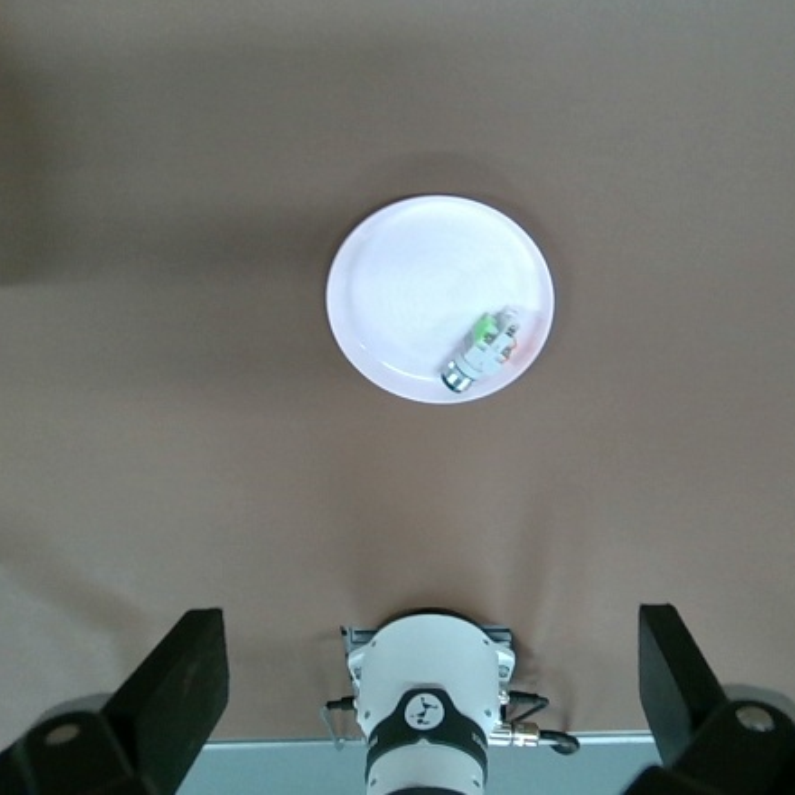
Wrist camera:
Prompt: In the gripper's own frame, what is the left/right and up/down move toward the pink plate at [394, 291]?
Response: left by 5.4 centimetres, up by 7.1 centimetres

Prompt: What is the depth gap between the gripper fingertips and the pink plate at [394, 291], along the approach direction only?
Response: 42.4 centimetres

